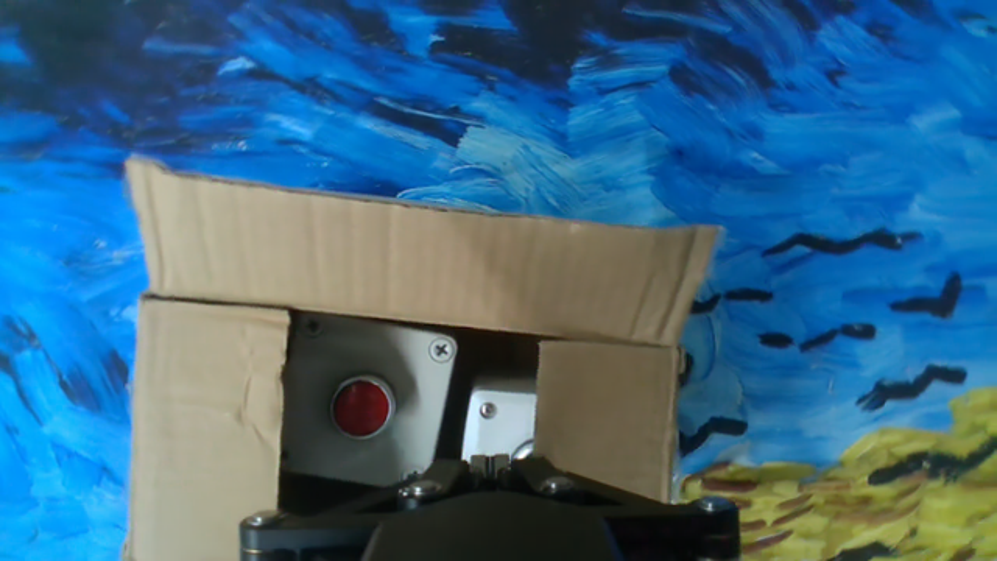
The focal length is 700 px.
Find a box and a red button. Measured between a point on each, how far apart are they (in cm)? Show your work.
Box: at (260, 250), depth ≈ 25.3 cm
Red button: at (362, 402), depth ≈ 31.3 cm
Offset across the image ≈ 7.0 cm
Depth offset = 31.3 - 25.3 = 6.0 cm
Distance = √(offset across the image² + depth offset²) = √(7.0² + 6.0²) = 9.2 cm
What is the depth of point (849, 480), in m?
0.421
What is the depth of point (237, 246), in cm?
25.3
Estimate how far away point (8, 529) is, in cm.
39.9
